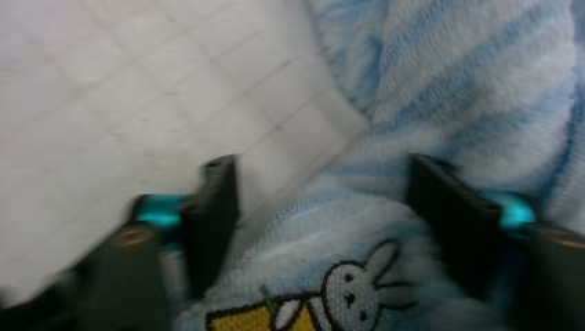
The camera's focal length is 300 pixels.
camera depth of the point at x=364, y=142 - 9.8 cm
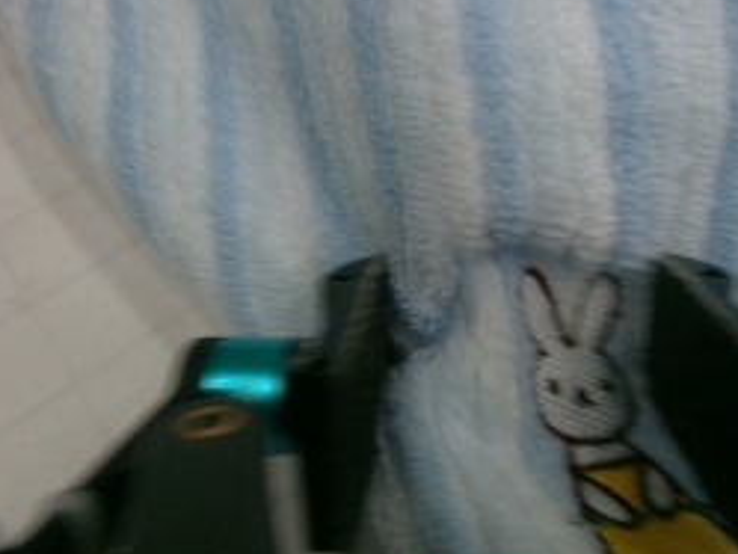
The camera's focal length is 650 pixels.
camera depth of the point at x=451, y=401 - 9.3 cm
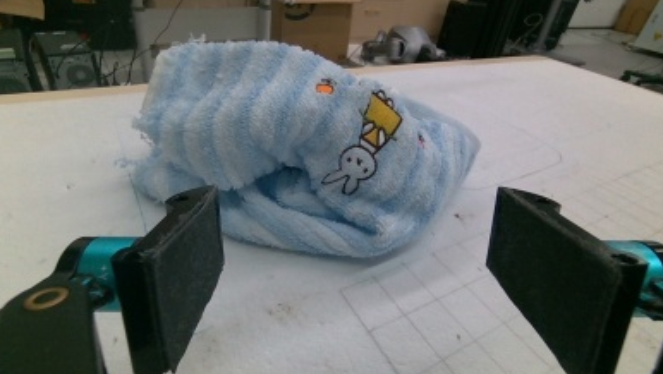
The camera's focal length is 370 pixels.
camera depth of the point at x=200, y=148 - 17.7 cm
